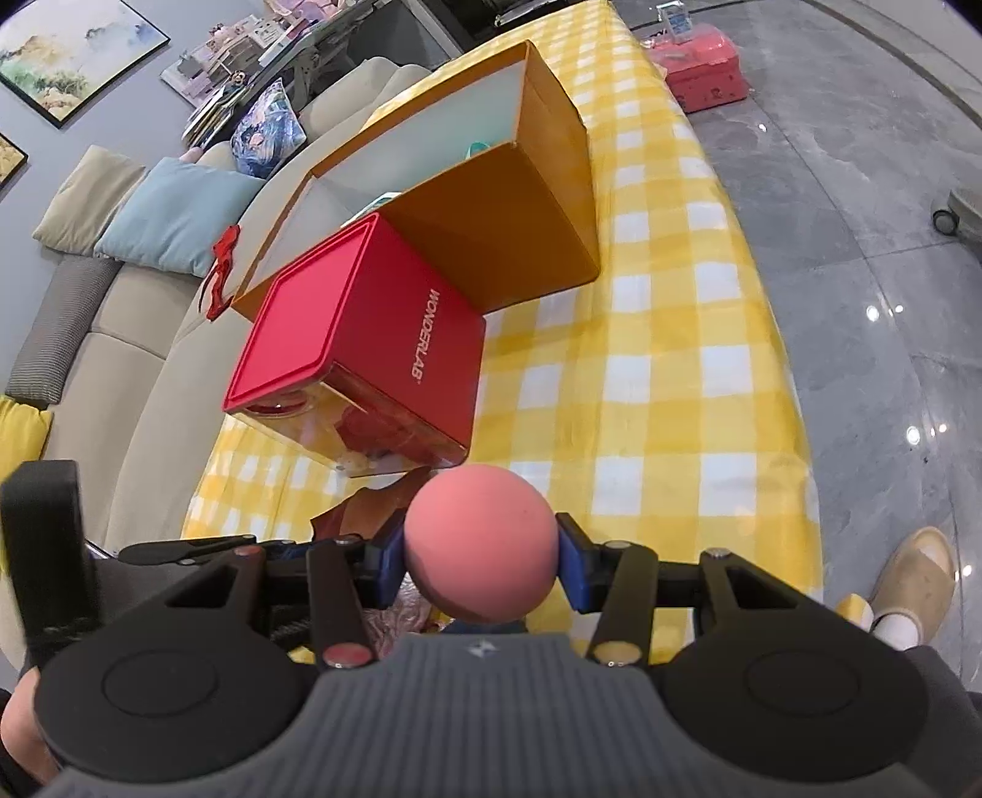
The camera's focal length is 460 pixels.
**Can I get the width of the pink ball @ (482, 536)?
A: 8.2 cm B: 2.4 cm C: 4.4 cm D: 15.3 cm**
C

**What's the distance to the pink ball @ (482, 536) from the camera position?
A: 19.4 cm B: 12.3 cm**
B

